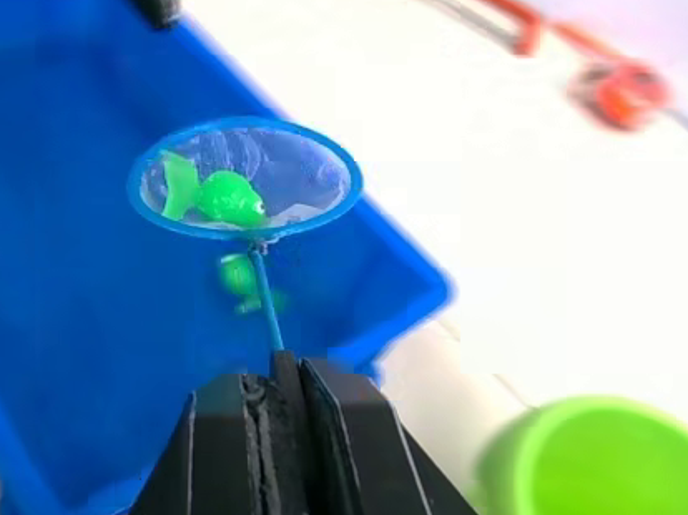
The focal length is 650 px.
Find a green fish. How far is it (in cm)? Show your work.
Location: (226, 198)
Opposite edges: (166, 185), (260, 196)
Span in the image = √((260 - 166)² + (196 - 185)²) = 95 px
True span ≈ 3.0 cm
Distance = focal length × true span / span in the image = 650 × 3.0 / 95 = 20.5 cm
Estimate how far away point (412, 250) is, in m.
0.284
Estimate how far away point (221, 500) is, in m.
0.062
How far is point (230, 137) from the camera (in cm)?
18.3
